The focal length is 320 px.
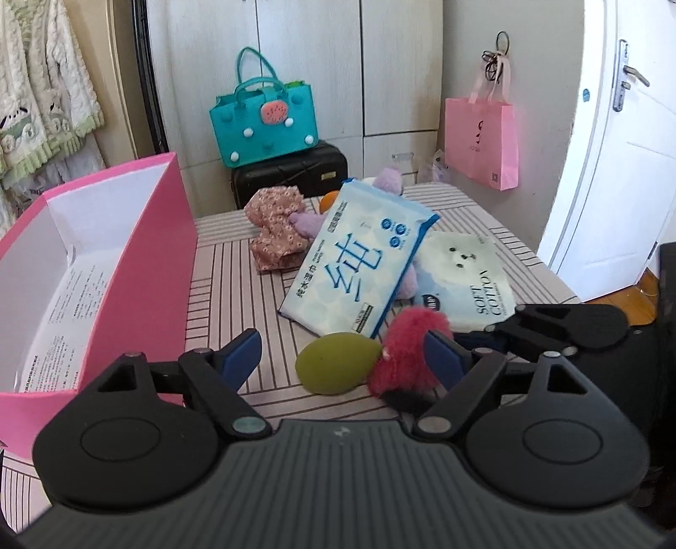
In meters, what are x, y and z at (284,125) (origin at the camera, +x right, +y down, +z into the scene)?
(-0.161, -0.387, 0.839)

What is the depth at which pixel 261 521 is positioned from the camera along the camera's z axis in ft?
0.110

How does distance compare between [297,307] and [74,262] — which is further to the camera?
[74,262]

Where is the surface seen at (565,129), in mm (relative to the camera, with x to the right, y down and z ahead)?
(578, -336, 605)

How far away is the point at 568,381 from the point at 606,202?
1.056 metres

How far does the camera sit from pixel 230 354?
116 mm

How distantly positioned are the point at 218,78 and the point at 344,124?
477 millimetres

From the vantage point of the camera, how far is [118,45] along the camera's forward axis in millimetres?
708

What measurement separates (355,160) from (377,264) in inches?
40.68

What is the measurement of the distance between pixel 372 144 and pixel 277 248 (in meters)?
1.009

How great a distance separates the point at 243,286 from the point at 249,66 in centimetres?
87.5

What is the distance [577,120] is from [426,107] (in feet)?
2.186

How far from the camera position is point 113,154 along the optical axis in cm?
92.1

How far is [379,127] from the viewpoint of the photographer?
112.5cm

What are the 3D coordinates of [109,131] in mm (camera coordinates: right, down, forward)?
(-853, -478, 861)

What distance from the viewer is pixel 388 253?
22.2 centimetres

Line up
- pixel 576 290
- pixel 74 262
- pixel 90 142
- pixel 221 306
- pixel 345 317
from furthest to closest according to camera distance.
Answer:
pixel 576 290 → pixel 90 142 → pixel 74 262 → pixel 221 306 → pixel 345 317

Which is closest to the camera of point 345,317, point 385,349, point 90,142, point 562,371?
point 562,371

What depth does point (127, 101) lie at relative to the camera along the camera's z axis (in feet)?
2.800

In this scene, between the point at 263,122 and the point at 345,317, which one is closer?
the point at 345,317

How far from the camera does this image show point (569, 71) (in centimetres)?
51.8

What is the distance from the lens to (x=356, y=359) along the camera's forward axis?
184 mm

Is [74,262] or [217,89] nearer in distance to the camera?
[74,262]
